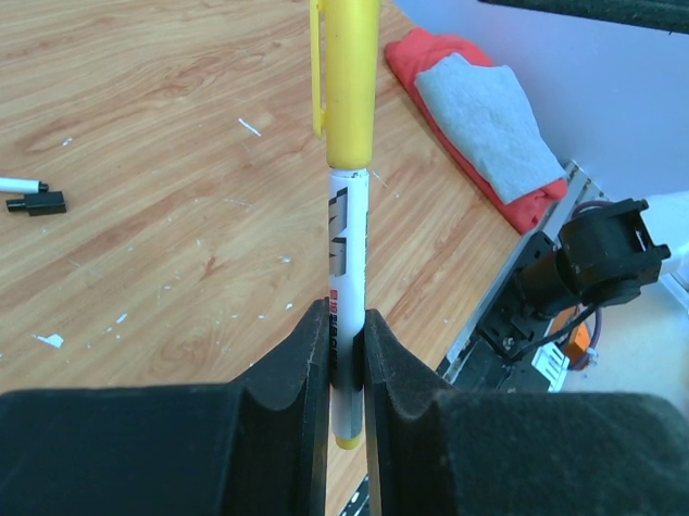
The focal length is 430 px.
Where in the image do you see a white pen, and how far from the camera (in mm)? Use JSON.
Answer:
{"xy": [17, 186], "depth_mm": 297}

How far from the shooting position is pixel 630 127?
608mm

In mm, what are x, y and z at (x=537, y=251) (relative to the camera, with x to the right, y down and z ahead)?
(242, -8, 527)

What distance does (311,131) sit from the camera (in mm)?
455

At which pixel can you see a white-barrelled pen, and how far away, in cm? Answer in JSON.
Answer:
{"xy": [350, 241], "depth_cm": 10.7}

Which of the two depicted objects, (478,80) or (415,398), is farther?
(478,80)

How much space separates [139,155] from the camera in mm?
357

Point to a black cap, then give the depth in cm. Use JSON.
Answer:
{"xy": [37, 203], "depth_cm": 29.6}

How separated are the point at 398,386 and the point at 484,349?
383 millimetres

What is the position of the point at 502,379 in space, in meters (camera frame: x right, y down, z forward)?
(0.159, 0.123, 0.423)

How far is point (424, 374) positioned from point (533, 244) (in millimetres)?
496

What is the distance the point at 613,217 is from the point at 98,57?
1.593 ft

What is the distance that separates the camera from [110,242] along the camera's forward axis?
0.317 meters

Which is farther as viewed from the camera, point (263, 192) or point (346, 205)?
point (263, 192)

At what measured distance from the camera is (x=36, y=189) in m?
0.302

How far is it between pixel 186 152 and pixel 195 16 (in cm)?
18.1

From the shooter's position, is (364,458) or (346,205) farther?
(364,458)

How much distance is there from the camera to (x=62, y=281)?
0.292 m

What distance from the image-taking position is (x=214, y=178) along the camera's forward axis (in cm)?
37.9

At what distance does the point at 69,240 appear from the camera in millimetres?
305
